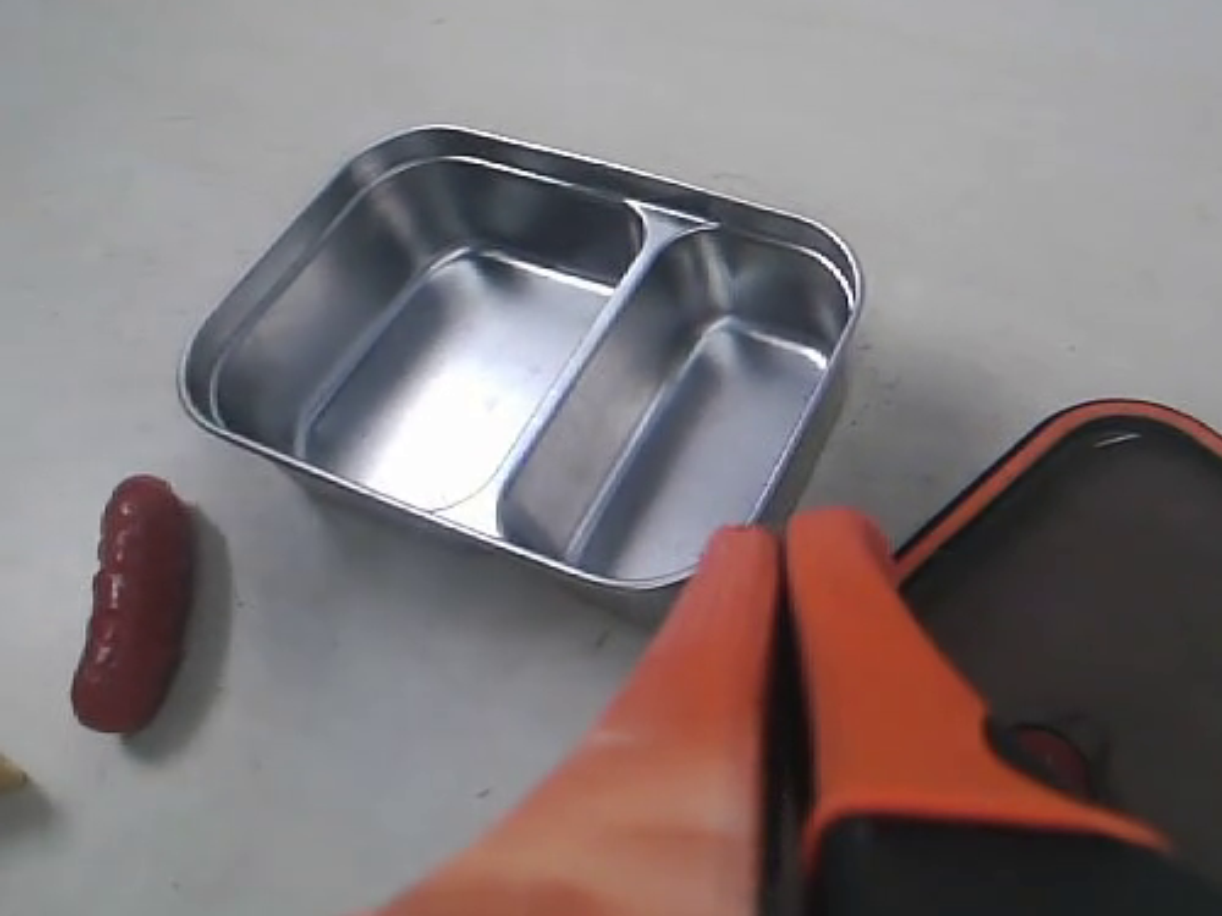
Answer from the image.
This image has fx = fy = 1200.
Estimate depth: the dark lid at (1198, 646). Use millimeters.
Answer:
368 millimeters
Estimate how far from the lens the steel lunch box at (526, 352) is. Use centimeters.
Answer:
47.2 centimeters
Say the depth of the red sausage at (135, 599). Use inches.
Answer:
15.8 inches
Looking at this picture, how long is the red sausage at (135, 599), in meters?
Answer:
0.088 meters
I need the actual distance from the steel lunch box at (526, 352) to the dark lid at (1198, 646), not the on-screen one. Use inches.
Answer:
10.3 inches
